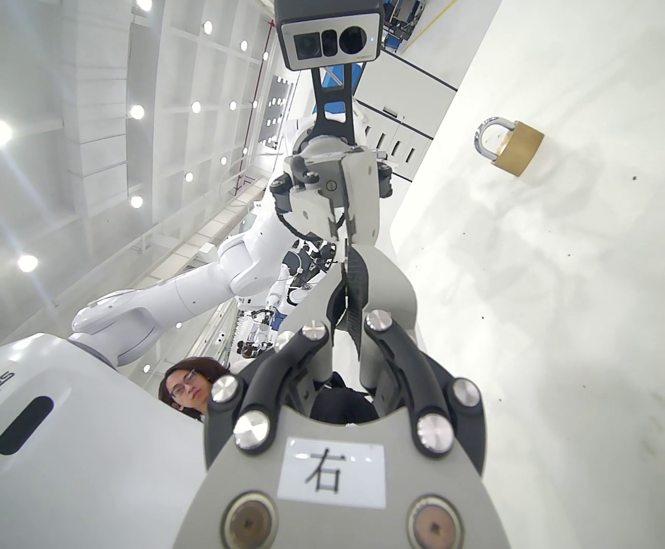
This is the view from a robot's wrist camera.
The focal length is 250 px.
The scene depth at the point at (261, 13) is 4.7 m.
Taking the lock at (511, 146) as the reference, the point at (171, 143) is farther away by 3.7 m.
Seen from the camera, of the point at (510, 434) and the point at (73, 142) the further one is the point at (73, 142).
The distance between the lens and the point at (125, 129) is 3.1 m.
The lock at (511, 146) lies at a distance from the point at (73, 142) of about 4.0 m.
